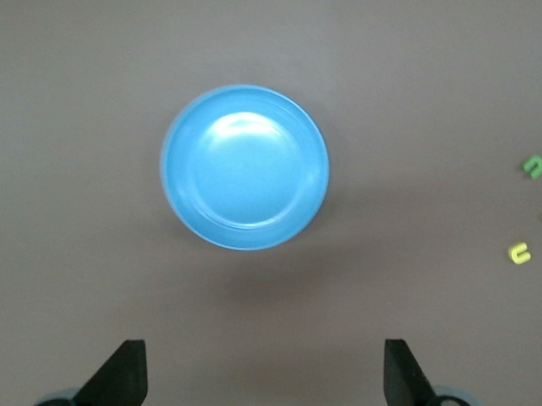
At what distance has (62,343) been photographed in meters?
0.548

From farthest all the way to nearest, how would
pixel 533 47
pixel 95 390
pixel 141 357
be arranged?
pixel 533 47
pixel 141 357
pixel 95 390

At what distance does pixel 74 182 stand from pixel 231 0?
293 millimetres

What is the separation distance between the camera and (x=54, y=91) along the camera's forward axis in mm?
492

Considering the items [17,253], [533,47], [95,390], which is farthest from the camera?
[17,253]

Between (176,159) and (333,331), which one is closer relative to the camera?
(176,159)

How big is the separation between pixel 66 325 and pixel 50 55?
341 millimetres

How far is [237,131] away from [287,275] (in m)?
0.195

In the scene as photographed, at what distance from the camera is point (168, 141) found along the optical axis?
1.560ft

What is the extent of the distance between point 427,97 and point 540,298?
1.041 feet

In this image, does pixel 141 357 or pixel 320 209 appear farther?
pixel 320 209

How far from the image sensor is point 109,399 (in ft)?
0.406

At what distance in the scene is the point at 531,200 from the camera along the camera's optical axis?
50.9 centimetres

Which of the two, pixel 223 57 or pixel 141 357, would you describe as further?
pixel 223 57

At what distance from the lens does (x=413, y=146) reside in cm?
49.8

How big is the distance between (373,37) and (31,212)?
0.475 meters

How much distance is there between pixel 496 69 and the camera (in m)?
0.481

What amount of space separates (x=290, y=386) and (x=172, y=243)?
0.255 metres

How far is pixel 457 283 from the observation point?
1.735 feet

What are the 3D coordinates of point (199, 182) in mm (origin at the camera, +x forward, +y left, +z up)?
(503, 87, 25)

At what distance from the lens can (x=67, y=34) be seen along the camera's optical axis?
481mm

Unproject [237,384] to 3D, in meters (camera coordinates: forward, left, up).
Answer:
(0.557, 0.046, -0.248)

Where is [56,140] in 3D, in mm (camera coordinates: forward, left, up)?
(502, 261, 77)
